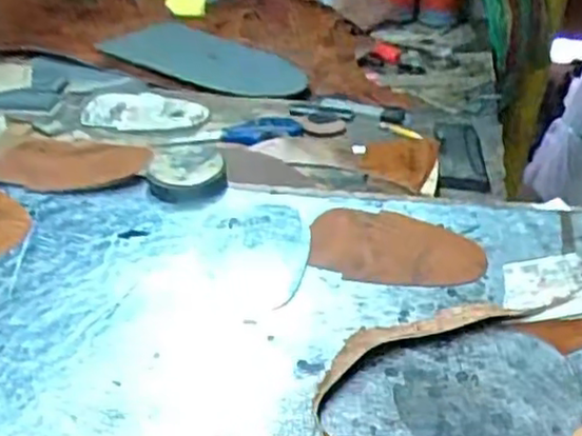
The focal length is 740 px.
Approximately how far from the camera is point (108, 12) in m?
1.170

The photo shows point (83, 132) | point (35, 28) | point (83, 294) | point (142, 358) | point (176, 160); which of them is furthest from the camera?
point (35, 28)

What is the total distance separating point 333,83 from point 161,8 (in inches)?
14.42

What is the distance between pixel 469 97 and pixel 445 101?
42 millimetres

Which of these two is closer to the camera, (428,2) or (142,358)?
(142,358)

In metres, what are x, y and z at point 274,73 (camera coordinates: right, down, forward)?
(-0.022, -0.198, 1.039)

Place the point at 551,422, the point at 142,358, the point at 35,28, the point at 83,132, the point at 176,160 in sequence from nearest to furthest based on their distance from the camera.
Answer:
the point at 551,422
the point at 142,358
the point at 176,160
the point at 83,132
the point at 35,28

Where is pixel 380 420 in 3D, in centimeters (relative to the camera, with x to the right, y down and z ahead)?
(6.1, 14.0, 50.2)

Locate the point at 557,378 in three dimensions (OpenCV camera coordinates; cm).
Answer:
(19.4, 11.7, 52.6)

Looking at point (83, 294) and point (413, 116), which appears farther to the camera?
point (413, 116)

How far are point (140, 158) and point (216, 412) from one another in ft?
1.304

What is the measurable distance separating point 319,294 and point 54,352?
0.213 m

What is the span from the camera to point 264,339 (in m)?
0.572

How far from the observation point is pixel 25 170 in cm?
82.6

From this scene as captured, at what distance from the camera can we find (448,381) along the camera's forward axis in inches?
20.85

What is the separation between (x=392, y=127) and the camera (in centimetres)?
93.5

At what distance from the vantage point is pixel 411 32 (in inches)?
49.49

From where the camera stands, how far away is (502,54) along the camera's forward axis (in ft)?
4.299

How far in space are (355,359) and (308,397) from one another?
4.5 cm

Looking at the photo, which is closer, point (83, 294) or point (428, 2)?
point (83, 294)

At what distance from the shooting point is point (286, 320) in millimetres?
592

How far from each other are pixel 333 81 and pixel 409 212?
0.398m

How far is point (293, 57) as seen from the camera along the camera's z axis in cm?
109.6
